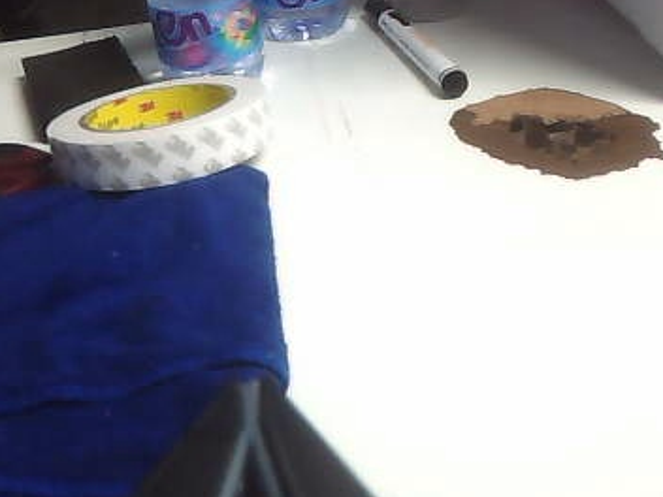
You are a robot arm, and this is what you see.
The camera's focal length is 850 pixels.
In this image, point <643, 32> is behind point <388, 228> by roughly 122 millimetres.
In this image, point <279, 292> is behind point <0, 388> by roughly 48 millimetres.
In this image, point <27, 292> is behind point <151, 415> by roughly 52 millimetres.
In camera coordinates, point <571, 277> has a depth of 351 millimetres.
